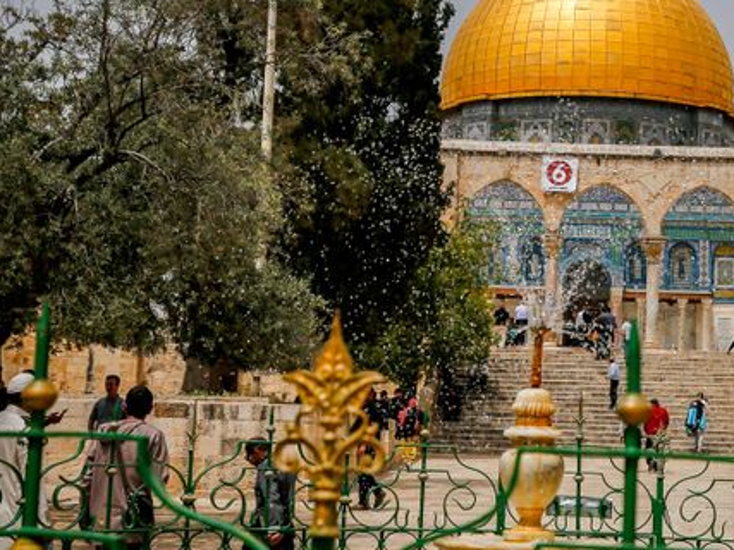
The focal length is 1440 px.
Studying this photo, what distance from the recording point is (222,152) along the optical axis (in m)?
12.0

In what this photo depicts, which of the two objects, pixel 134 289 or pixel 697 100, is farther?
pixel 697 100

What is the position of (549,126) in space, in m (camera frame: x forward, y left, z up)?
(40.09, -5.11, 4.19)

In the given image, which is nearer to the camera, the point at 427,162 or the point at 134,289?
the point at 134,289

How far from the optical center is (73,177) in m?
11.4

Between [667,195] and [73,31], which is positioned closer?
[73,31]

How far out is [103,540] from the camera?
2642mm

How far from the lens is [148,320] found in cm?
1196

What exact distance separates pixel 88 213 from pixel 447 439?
13008 millimetres

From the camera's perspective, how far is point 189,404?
13.4m

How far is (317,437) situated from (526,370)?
24.3 m

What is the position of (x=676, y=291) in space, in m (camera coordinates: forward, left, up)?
(36.61, -8.00, -0.43)

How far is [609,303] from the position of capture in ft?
120

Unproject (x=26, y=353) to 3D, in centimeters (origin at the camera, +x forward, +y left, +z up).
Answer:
(2474, 558, -129)

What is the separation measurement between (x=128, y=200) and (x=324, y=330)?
6.02m

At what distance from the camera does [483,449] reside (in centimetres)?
2294

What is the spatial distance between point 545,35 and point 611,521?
32.5 meters

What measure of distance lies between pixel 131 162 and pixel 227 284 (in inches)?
54.0

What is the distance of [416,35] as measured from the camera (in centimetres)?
2052

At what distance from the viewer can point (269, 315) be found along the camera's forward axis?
44.3 ft

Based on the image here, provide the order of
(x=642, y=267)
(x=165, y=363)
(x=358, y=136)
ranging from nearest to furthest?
(x=358, y=136)
(x=165, y=363)
(x=642, y=267)

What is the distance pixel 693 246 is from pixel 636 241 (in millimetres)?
1479

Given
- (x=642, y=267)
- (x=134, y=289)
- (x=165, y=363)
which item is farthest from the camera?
(x=642, y=267)
